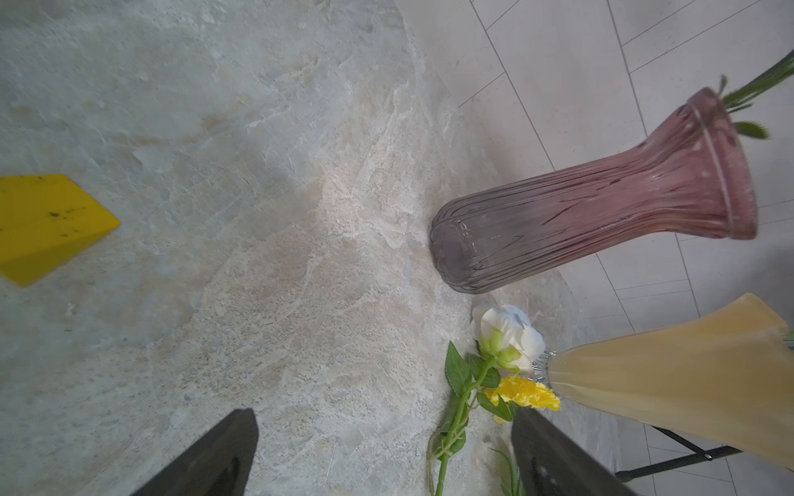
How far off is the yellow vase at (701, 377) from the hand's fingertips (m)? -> 0.340 metres
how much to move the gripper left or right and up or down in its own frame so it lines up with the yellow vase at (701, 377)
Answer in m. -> right 0.294 metres, down 0.120 metres
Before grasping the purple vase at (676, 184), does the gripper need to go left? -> no
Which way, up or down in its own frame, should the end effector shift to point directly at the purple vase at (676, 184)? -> up
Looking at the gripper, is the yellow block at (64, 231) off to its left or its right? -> left
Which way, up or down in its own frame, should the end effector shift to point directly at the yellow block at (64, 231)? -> up
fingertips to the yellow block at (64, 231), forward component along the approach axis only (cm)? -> 4.1 centimetres
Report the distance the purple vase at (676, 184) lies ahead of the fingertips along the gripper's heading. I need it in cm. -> 13.3 centimetres
